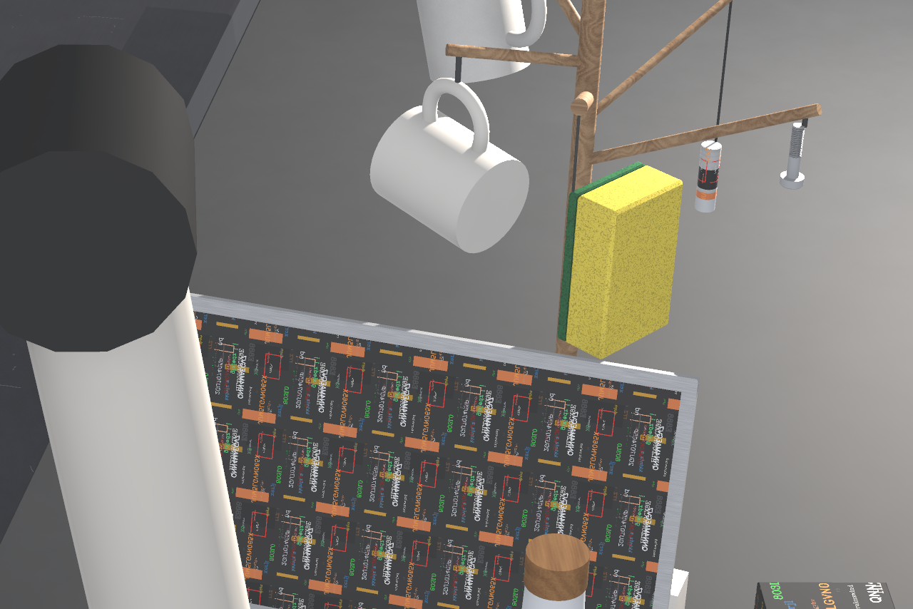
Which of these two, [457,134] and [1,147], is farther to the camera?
[457,134]

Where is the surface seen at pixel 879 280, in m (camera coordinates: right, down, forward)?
(0.344, -0.019, 2.020)

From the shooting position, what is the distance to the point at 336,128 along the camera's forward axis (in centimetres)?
221.7

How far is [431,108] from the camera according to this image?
5.234 ft

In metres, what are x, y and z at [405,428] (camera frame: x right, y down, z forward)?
(-0.031, 0.076, 1.520)

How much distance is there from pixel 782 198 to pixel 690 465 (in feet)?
1.429

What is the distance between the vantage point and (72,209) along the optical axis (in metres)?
0.924

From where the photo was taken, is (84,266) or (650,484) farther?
(650,484)

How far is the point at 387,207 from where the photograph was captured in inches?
82.35

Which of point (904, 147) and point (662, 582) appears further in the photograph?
point (904, 147)

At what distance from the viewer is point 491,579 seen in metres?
1.533

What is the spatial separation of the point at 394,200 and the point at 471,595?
262 mm

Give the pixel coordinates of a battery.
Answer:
(707, 176)

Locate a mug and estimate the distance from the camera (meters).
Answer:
(450, 172), 1.573 meters

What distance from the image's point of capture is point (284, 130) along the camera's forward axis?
2.210 m

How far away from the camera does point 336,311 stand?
6.357ft

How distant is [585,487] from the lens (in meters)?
1.504

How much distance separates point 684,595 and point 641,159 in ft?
2.214

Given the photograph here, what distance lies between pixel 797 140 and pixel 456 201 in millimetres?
216
